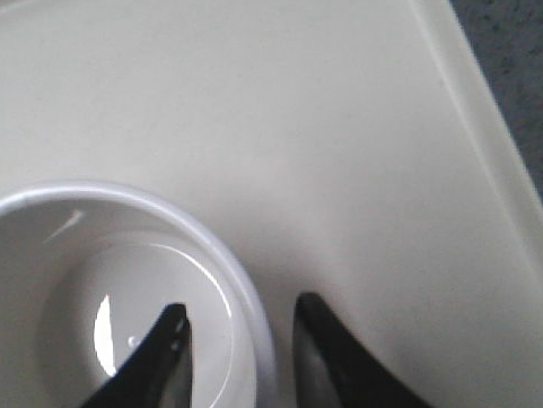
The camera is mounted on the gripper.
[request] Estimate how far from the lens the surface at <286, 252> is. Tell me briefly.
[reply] The scene depth at the surface at <286, 252> is 223 mm.
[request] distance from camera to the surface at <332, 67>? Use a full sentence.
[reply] The range from the camera to the surface at <332, 67> is 233 mm.
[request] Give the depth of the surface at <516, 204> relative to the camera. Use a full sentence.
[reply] Seen from the camera, the surface at <516, 204> lies at a depth of 224 mm.
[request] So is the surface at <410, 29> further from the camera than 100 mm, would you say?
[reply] yes
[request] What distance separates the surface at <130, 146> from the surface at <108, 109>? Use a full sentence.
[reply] distance from the surface at <130, 146> to the surface at <108, 109> is roughly 18 mm
